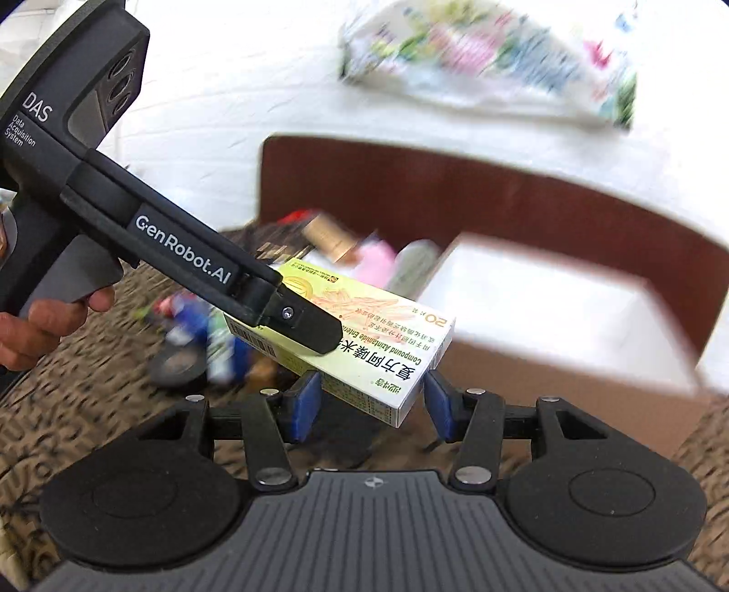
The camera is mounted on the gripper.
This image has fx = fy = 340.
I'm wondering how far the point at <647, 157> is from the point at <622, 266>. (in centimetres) 17.8 cm
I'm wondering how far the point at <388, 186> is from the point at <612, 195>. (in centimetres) 34.2 cm
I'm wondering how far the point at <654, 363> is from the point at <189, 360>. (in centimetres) 55.7 cm
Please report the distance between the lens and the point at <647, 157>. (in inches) 14.1 in
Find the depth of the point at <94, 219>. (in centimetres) 7.9 cm
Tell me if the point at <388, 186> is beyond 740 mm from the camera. no
